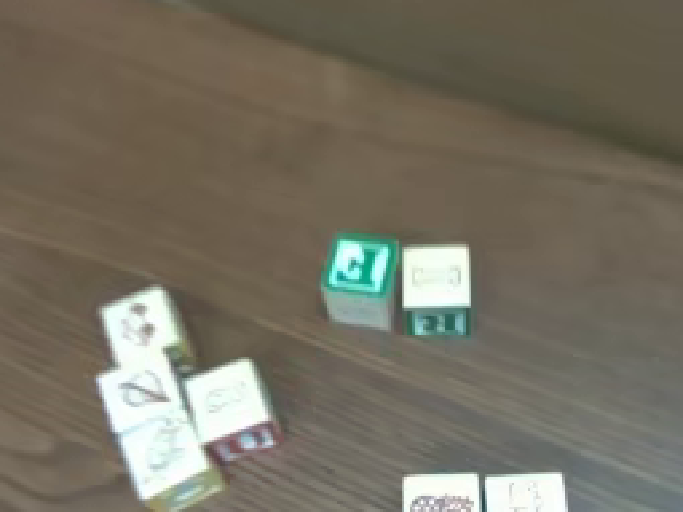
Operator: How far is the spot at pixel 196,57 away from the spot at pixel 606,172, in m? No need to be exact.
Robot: Somewhere around 0.24 m.
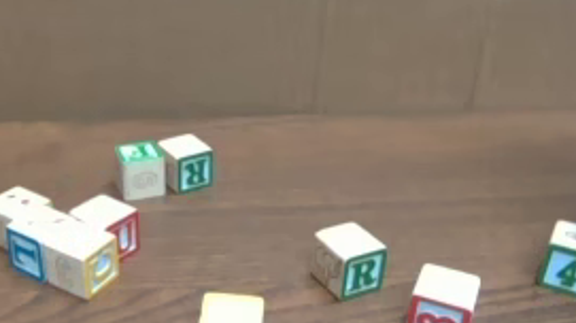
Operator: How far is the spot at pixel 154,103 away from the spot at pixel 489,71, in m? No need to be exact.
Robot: Somewhere around 0.31 m.
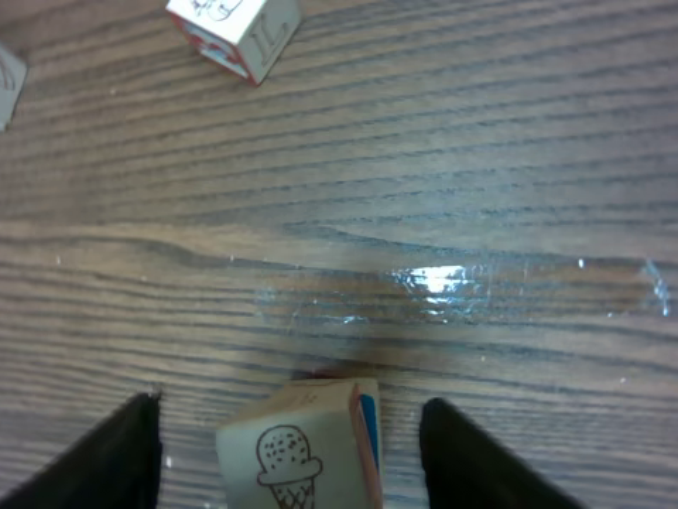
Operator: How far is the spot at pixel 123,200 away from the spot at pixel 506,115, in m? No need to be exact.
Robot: Somewhere around 0.14 m.
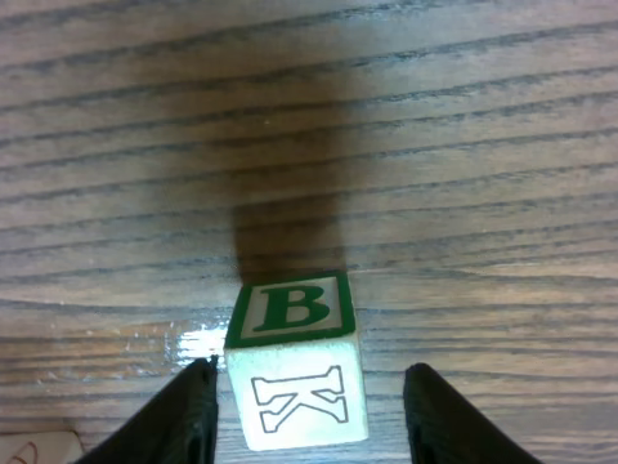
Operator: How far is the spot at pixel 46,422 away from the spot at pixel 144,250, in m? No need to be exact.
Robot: Somewhere around 0.07 m.
